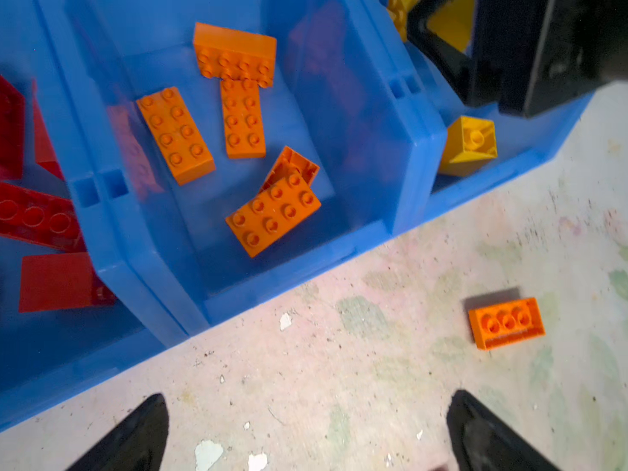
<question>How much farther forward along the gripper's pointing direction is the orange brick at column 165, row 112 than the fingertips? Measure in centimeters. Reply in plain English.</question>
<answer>Projected onto the approach axis, the distance from the fingertips to the orange brick at column 165, row 112 comes to 17.4 centimeters.</answer>
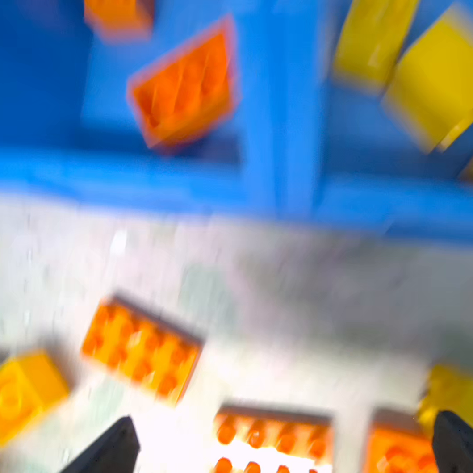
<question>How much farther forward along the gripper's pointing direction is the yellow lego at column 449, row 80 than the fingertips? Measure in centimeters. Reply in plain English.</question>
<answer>Projected onto the approach axis, the distance from the fingertips to the yellow lego at column 449, row 80 comes to 10.0 centimeters.</answer>
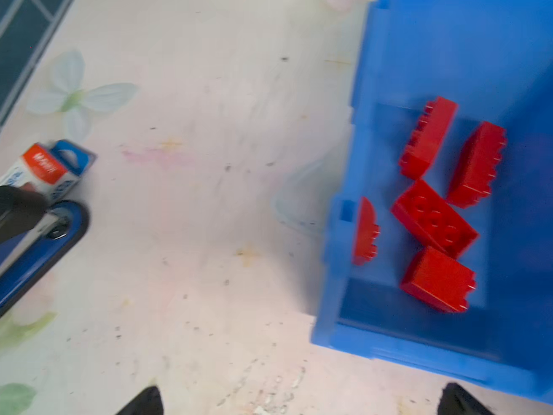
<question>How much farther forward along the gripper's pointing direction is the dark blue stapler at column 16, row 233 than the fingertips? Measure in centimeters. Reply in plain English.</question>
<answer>Projected onto the approach axis, the distance from the fingertips to the dark blue stapler at column 16, row 233 comes to 13.4 centimeters.</answer>
